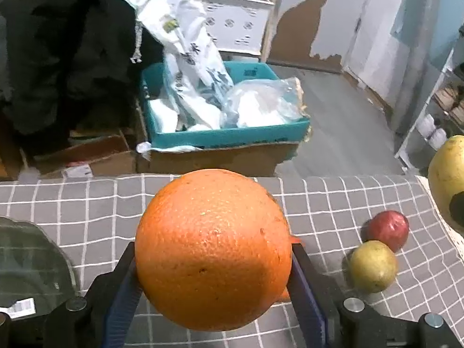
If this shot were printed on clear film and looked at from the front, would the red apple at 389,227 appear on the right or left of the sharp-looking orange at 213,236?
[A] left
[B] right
[B] right
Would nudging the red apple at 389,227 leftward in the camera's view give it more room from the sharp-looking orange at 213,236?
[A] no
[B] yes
[A] no
